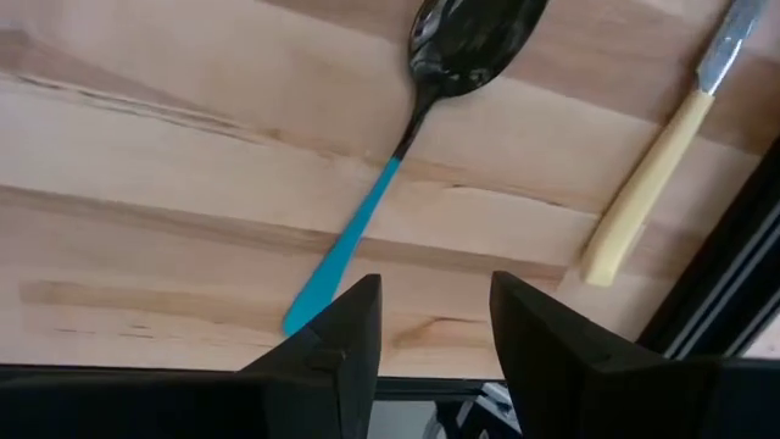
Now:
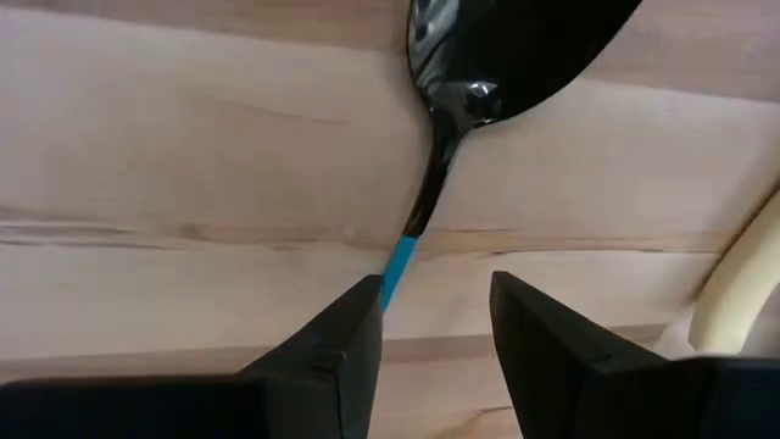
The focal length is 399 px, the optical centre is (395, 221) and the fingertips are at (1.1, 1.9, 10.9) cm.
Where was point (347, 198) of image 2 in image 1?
[362, 129]
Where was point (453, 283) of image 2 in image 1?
[425, 202]
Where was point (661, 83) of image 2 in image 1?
[557, 90]
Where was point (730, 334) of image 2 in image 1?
[605, 269]
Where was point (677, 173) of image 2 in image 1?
[569, 151]
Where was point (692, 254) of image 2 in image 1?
[582, 212]
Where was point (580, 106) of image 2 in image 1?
[507, 97]
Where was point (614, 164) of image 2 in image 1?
[530, 137]
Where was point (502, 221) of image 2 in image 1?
[458, 162]
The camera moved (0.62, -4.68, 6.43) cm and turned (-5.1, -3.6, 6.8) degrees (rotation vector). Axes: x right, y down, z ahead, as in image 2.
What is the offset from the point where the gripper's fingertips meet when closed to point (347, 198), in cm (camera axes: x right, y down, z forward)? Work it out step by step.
In image 1: (362, 129)
Lens distortion: small
With the camera's turn undone = (362, 129) rotated by (5.1, 3.6, -6.8) degrees = (374, 94)
Parallax in y = 94 - 198 = -104 px
Pixels from centre = 94 - 221 = -127 px
Depth = (focal length × move down - pixels from centre × move ahead) / parallax = (399 × (-4.68) - (-127) × 6.43) / (-104) = (-1867.32 - (-816.61)) / (-104) = -1050.71 / (-104) = 10.1 cm
Right of the camera = (x - centre x) × depth / focal length = (347 - 395) × 10.1 / 399 = -1.2 cm
Down from the camera = (y - centre y) × depth / focal length = (198 - 221) × 10.1 / 399 = -0.6 cm
From the fingertips = (right, down, depth) - fingertips = (-1.2, -0.6, 10.1) - (1.1, 1.9, 10.9) = (-2.3, -2.5, -0.8) cm
If I closed now, would that point be between the fingertips? no
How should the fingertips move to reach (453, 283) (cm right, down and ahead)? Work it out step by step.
In image 1: (425, 202)
Lens distortion: small
With the camera's turn undone = (425, 202) rotated by (5.1, 3.6, -6.8) degrees = (446, 161)
Parallax in y = 161 - 283 = -122 px
Pixels from centre = 161 - 221 = -60 px
Depth = (focal length × move down - pixels from centre × move ahead) / parallax = (399 × (-4.68) - (-60) × 6.43) / (-122) = (-1867.32 - (-385.8)) / (-122) = -1481.52 / (-122) = 12.1 cm
Right of the camera = (x - centre x) × depth / focal length = (453 - 395) × 12.1 / 399 = 1.8 cm
Down from the camera = (y - centre y) × depth / focal length = (283 - 221) × 12.1 / 399 = 1.9 cm
From the fingertips = (right, down, depth) - fingertips = (1.8, 1.9, 12.1) - (1.1, 1.9, 10.9) = (0.7, 0.0, 1.2) cm
If I closed now, would that point be between the fingertips? maybe
